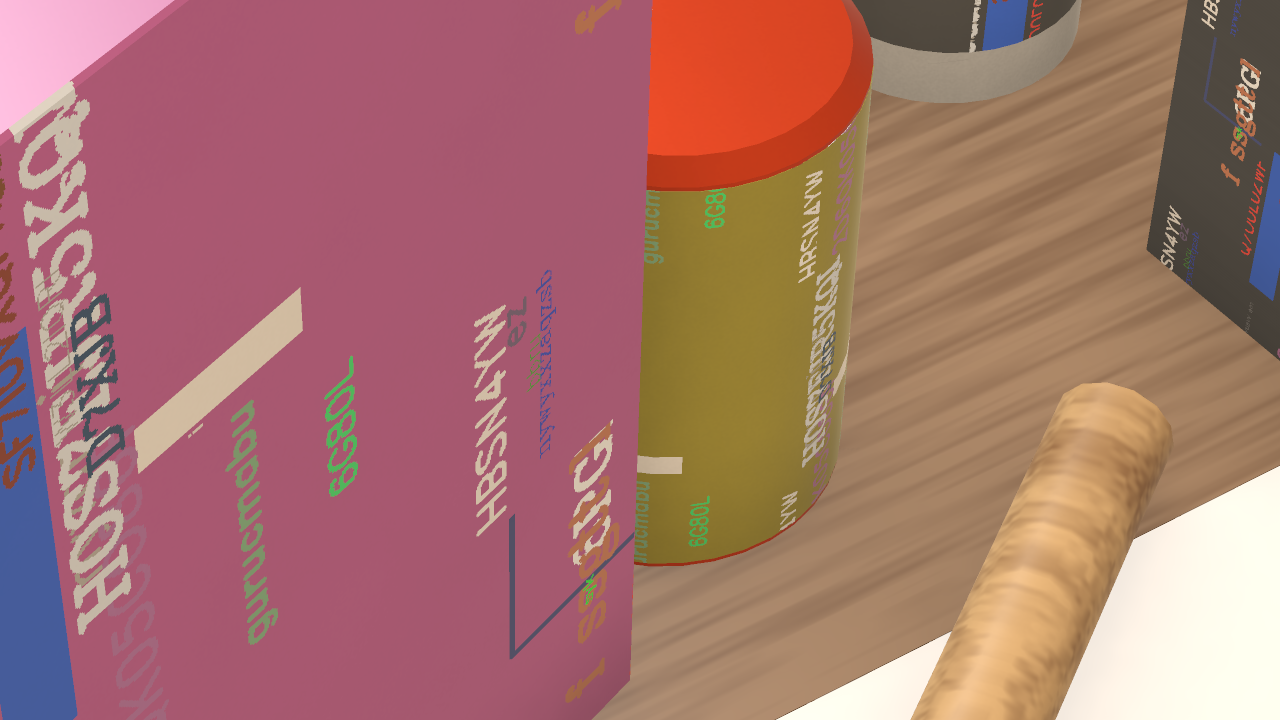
* **range to point 744,526:** 73.4 centimetres.
* **point 780,667 camera depth:** 72.5 centimetres.
* **larger camera distance point 842,293 or point 233,550:** Point 842,293.
* **estimated depth of point 1260,155:** 76.0 centimetres.
* **point 535,162 observed depth:** 59.1 centimetres.
* **depth reading for point 456,639:** 64.7 centimetres.
